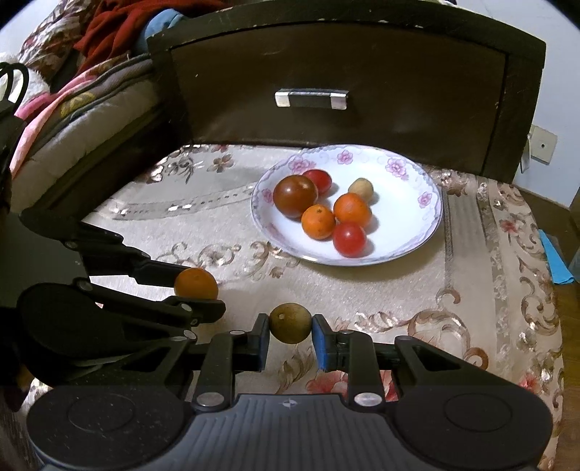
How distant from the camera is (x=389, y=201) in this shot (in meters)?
0.257

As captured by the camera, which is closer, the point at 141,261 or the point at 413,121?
the point at 141,261

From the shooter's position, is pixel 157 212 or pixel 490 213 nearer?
pixel 490 213

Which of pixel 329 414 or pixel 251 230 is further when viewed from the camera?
pixel 251 230

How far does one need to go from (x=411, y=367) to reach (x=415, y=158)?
0.980 feet

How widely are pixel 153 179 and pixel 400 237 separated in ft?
1.161

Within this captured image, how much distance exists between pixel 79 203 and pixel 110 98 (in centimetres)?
17.0

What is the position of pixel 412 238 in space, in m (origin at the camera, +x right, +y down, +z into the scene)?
(0.101, -0.014, 0.208)

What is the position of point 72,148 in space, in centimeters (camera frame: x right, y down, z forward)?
(-30.7, -15.2, 26.1)

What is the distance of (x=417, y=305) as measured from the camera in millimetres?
189

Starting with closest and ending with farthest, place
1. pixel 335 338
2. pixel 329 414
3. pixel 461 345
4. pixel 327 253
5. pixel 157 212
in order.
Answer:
pixel 329 414 → pixel 335 338 → pixel 461 345 → pixel 327 253 → pixel 157 212

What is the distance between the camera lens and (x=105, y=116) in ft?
0.965

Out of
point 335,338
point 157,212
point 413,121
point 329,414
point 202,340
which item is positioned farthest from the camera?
point 157,212

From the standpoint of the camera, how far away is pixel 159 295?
0.227 metres

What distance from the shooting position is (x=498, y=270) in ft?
0.630

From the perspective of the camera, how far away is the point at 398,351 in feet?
0.268

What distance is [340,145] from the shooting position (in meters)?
0.296

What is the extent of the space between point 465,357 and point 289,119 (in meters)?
0.332

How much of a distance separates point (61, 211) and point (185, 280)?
10.93 inches

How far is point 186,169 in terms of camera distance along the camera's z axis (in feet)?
1.212

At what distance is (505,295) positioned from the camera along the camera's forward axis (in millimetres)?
174

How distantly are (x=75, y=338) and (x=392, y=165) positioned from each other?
1.006ft

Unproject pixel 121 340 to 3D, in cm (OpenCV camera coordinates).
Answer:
(-6.4, 3.2, 8.3)
